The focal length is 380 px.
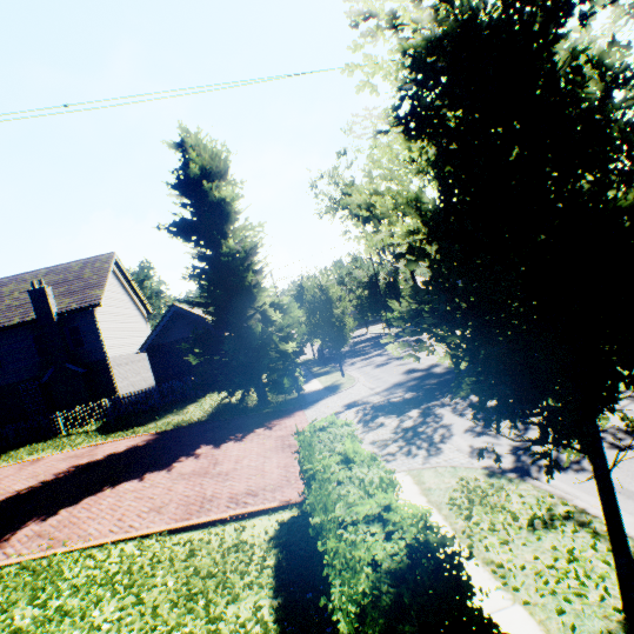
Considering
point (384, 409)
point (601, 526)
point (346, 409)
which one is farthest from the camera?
point (346, 409)

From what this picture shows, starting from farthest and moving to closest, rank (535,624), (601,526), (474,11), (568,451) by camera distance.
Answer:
(601,526) > (568,451) > (535,624) > (474,11)

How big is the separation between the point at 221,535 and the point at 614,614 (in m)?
6.52

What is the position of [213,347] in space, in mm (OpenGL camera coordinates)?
(-5109, -1543, -18461)

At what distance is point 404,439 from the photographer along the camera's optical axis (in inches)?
419

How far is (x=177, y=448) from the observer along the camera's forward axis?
14170 millimetres

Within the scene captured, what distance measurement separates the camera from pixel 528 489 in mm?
6626

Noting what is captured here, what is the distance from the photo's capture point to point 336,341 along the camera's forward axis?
2152 centimetres

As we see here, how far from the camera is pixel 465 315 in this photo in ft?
14.1

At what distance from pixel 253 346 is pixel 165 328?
996 centimetres

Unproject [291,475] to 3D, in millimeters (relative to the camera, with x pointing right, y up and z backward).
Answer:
(-710, -4345, -10020)

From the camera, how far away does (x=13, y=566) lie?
289 inches

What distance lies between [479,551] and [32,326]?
89.4ft

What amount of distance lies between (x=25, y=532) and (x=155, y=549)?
4.24m

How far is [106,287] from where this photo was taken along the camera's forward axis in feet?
83.0

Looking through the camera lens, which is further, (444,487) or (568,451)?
(444,487)

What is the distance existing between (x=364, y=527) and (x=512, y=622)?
2.10 meters

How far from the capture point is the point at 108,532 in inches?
324

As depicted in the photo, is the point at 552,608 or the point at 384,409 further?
the point at 384,409

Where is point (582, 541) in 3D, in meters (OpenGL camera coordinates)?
(3.71, -3.14, -5.10)

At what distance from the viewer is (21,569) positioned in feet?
23.5

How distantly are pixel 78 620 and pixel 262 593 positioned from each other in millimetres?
2859

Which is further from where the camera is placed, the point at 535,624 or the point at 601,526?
the point at 601,526
